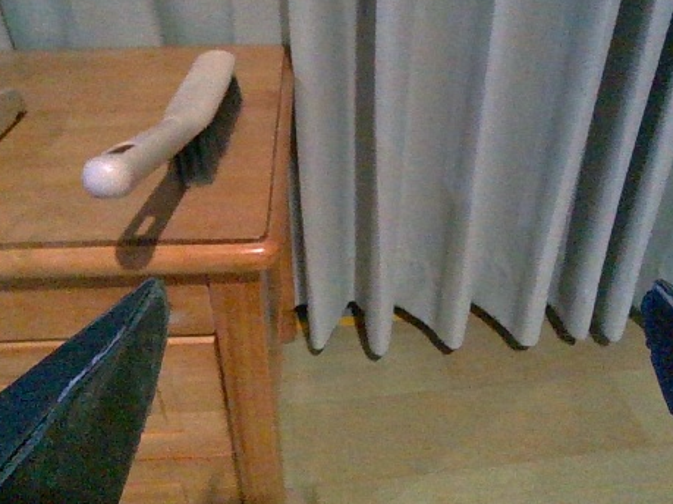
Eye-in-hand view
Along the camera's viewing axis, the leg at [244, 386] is 19.7 inches out.
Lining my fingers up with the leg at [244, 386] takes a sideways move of 4.0 inches left.
